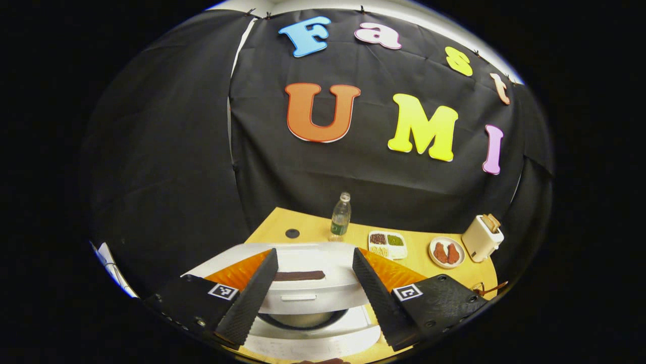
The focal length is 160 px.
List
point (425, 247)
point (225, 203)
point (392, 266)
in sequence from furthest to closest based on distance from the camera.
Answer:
1. point (225, 203)
2. point (425, 247)
3. point (392, 266)

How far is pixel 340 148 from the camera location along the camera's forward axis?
0.63m

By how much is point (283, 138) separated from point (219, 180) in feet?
1.21

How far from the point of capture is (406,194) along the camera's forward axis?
66.4 centimetres

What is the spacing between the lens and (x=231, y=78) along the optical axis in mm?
497

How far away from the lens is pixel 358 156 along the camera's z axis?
635 millimetres

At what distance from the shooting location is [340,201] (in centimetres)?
48.1

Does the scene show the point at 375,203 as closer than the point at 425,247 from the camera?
No

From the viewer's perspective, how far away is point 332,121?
599mm

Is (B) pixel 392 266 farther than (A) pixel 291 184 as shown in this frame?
No

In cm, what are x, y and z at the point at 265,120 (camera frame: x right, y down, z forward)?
(-24.6, -31.4, 61.2)

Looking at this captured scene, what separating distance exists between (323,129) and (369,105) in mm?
216

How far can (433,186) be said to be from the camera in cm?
62.1

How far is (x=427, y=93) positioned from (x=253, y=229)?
1227 mm

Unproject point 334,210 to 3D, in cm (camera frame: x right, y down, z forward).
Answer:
(3.9, 9.3, 50.1)

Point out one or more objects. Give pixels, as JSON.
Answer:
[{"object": "water bottle", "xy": [340, 216]}, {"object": "inner pot", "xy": [302, 319]}, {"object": "toaster", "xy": [482, 236]}]

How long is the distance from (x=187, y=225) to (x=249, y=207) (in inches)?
14.62

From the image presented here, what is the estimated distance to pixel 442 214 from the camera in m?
0.67
